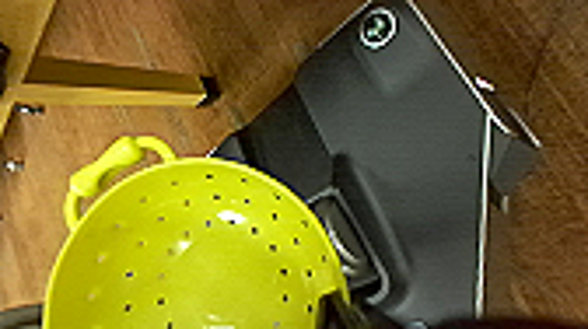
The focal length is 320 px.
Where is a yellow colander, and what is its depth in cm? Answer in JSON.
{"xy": [197, 250], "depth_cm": 15.0}
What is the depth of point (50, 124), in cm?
197.5
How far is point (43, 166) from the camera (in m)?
2.149
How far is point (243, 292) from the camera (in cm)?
14.8
